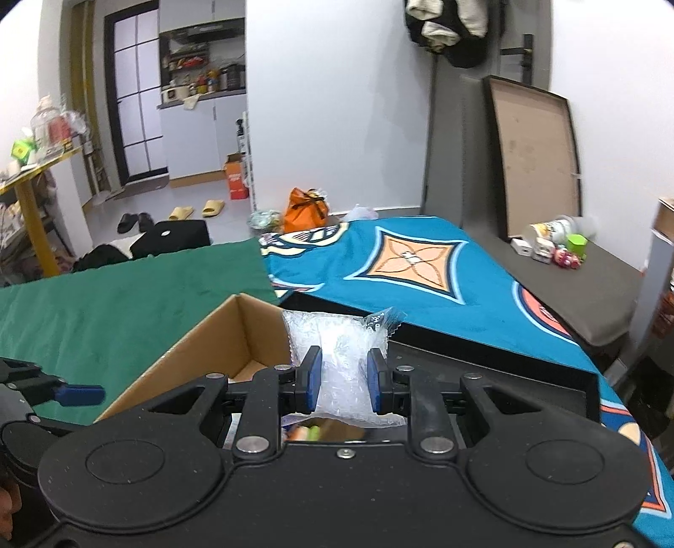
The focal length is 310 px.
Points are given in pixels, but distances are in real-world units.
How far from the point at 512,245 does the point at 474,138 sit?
263 mm

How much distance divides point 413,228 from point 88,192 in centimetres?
305.7

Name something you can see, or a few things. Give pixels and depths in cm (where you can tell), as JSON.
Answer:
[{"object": "crinkly clear plastic bag", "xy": [342, 371]}, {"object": "cardboard box", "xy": [219, 332], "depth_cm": 28.4}]

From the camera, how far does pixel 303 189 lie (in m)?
1.521

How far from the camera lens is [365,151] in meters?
1.485

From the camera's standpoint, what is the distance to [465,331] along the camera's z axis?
38.9 centimetres

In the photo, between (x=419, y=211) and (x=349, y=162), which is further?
(x=419, y=211)

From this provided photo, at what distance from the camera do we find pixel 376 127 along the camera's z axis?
4.676 feet

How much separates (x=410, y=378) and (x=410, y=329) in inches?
10.70

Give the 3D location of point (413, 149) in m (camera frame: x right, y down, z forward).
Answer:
(0.358, -0.681, 1.541)

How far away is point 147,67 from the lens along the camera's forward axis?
2.005m

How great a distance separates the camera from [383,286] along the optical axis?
1.569ft

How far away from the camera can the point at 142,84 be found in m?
2.094

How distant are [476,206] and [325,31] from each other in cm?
109.6

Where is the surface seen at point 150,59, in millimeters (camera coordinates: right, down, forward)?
(-1845, -2061, 1971)

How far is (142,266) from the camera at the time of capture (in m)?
0.530

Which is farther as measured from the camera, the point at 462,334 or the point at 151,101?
the point at 151,101

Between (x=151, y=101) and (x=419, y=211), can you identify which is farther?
(x=151, y=101)
